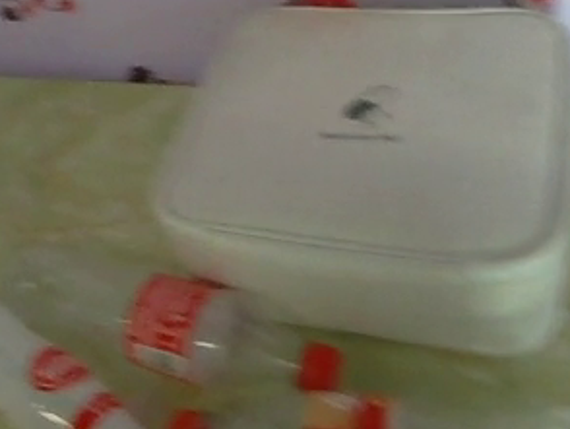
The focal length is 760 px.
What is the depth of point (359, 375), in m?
0.472
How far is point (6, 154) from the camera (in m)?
0.712
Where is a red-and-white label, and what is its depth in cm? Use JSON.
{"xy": [169, 301], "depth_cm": 47.2}
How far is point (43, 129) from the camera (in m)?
0.725
